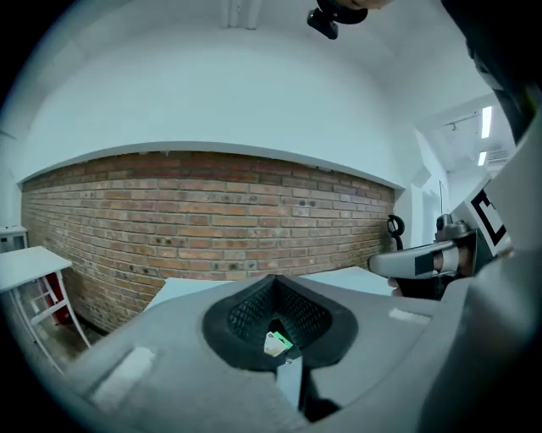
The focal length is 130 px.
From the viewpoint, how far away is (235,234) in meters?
0.622

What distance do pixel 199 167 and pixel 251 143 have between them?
29.6cm

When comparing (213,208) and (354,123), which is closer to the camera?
(213,208)

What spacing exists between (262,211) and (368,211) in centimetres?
85.2

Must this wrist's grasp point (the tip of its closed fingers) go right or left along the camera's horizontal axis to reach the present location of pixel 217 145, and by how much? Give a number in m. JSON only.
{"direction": "left", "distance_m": 0.256}

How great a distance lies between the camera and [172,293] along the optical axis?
16.61 inches

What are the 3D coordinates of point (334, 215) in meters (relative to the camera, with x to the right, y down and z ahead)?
(0.401, 0.014, 0.784)

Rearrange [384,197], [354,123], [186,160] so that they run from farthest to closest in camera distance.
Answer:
[384,197]
[354,123]
[186,160]

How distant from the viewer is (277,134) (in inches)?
21.21

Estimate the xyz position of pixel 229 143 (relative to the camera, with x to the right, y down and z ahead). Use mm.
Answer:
(-184, -296, 484)

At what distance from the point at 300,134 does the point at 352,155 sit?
0.364m

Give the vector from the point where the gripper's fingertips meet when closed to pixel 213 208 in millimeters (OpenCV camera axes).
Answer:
(-301, -76, 483)

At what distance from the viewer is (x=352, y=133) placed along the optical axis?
672mm

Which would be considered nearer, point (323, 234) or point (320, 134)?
point (320, 134)

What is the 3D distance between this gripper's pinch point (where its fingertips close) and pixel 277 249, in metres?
0.589

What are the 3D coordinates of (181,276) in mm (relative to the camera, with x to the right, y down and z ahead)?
(-478, 330, 540)

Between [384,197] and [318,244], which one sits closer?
[318,244]

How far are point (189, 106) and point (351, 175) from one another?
104.5 centimetres

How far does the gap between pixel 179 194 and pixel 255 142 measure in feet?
1.450

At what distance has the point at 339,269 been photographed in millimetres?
793

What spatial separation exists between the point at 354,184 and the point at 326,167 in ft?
1.091

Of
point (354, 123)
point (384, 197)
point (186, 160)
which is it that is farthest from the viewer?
point (384, 197)

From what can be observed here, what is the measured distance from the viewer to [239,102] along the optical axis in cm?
48.8

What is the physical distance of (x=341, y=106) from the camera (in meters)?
0.655

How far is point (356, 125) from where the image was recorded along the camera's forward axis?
685mm

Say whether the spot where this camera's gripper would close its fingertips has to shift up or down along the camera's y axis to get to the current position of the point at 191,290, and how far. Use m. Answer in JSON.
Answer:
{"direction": "down", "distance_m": 0.303}

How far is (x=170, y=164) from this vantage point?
528 mm
